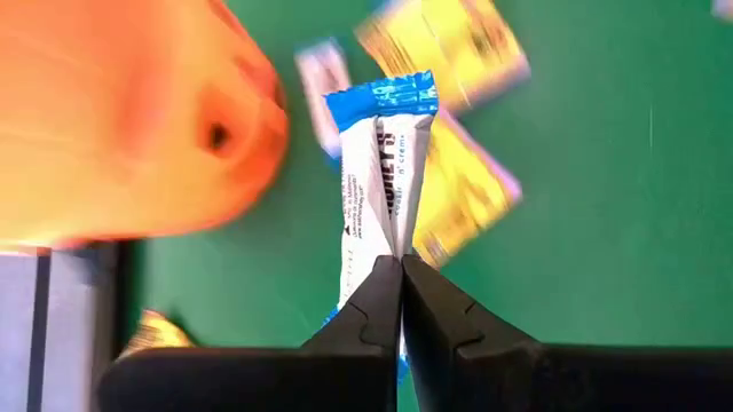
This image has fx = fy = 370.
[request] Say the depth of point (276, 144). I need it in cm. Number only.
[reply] 24
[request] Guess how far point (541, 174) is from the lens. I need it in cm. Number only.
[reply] 23
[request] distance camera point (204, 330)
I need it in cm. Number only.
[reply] 28
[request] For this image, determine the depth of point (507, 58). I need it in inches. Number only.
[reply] 9
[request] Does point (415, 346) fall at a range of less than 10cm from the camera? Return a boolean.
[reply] true
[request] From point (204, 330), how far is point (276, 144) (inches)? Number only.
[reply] 6
